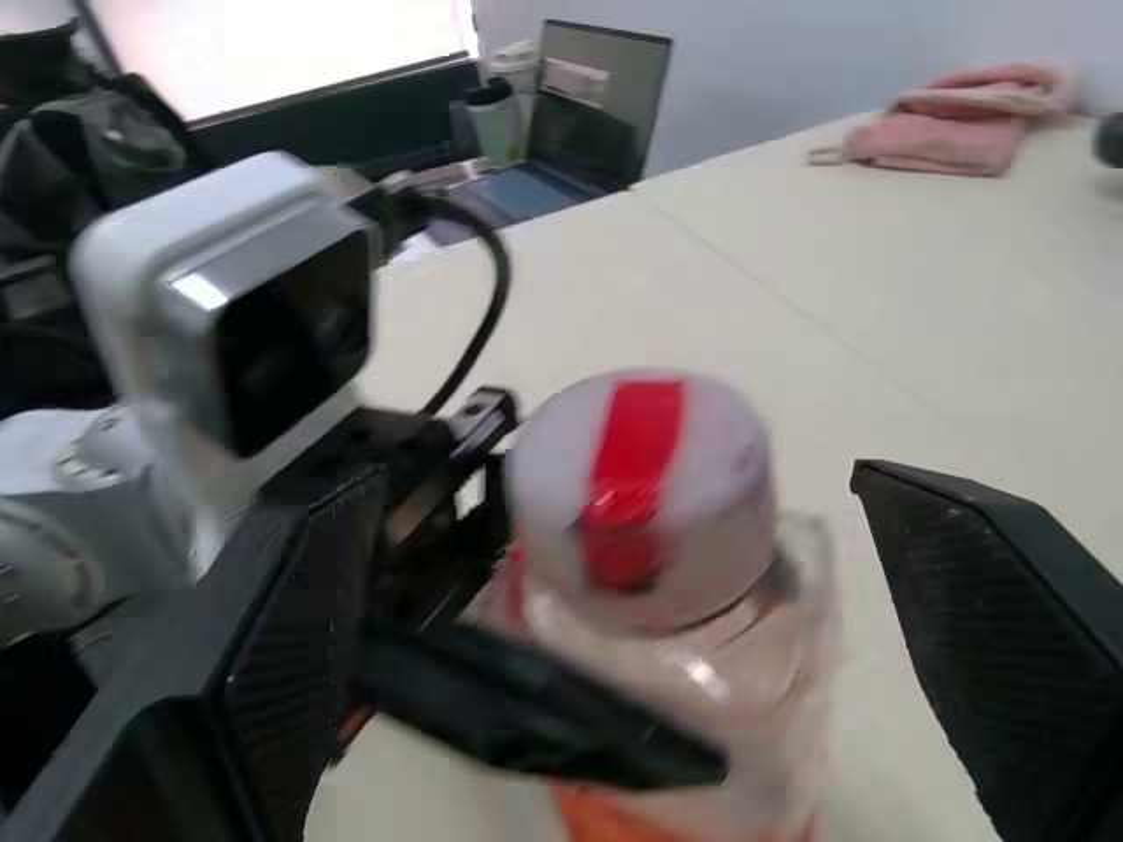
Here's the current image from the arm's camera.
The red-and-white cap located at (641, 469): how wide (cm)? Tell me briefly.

I'd estimate 4 cm.

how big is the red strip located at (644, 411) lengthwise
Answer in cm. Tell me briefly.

Looks like 3 cm.

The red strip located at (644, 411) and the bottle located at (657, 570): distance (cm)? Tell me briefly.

That's roughly 2 cm.

